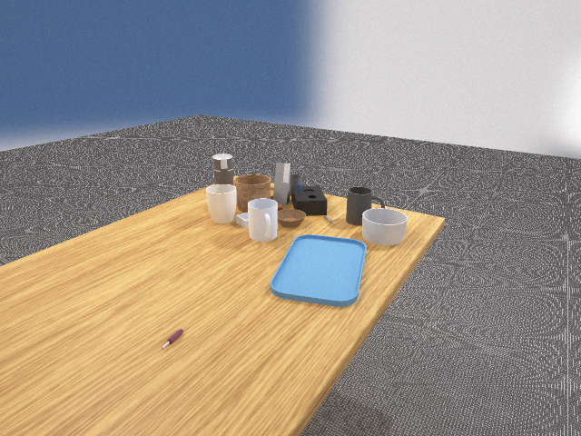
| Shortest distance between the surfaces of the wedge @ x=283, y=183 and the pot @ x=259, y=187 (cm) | 1.6 |
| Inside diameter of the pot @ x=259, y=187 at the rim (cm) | 10.1 |
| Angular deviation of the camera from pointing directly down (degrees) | 67 |
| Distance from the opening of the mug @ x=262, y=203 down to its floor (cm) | 8.3 |
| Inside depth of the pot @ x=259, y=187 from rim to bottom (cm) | 8.7 |
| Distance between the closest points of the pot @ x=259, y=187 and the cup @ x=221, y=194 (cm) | 2.9 |
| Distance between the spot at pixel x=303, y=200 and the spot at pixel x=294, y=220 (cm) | 7.0 |
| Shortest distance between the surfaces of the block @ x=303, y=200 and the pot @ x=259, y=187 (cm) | 7.0 |
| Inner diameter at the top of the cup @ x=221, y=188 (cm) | 7.9 |
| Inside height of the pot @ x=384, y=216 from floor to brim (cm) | 5.5 |
